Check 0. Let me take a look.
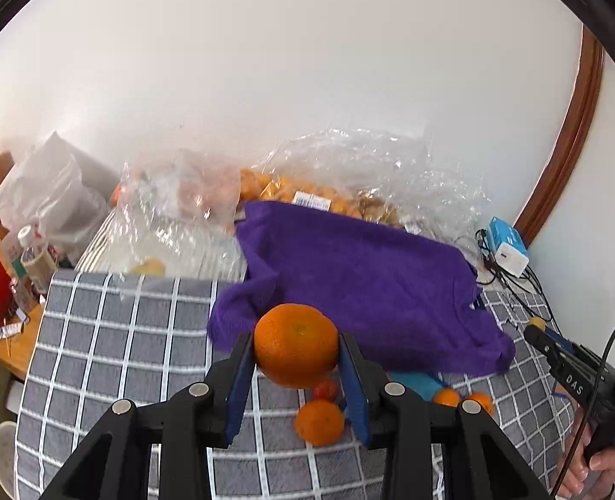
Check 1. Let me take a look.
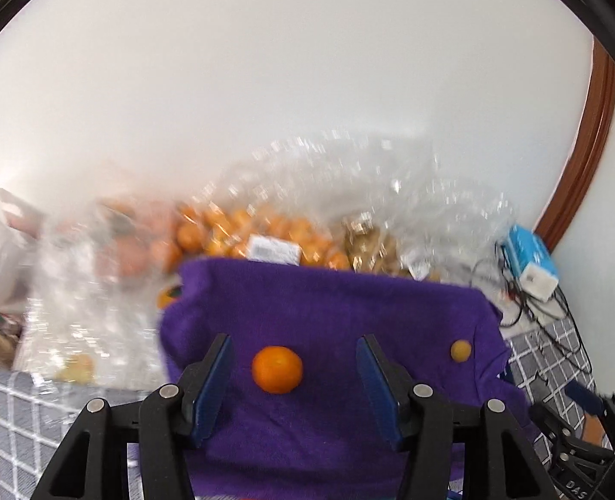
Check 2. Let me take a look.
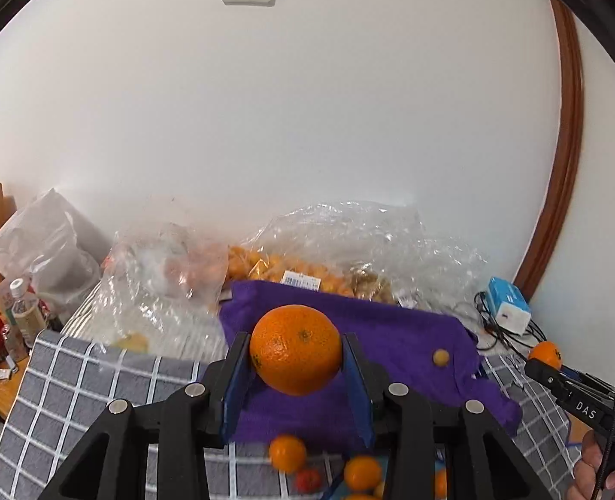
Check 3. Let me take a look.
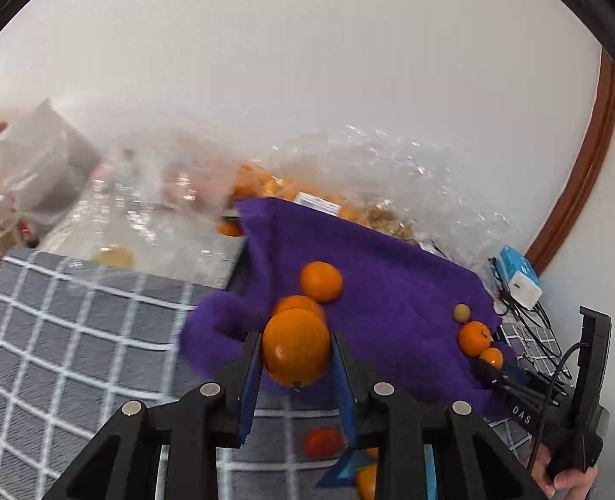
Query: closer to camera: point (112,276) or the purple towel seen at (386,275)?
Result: point (112,276)
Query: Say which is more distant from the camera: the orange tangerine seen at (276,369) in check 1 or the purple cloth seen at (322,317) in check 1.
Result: purple cloth
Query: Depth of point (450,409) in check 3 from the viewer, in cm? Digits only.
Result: 6.2
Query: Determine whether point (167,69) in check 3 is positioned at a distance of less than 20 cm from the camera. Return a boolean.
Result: False
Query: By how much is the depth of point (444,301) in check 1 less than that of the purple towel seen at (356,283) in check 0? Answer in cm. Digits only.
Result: 5.0
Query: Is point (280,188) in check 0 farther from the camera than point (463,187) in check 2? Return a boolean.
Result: False
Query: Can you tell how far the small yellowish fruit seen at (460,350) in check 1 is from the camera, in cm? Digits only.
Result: 22.9
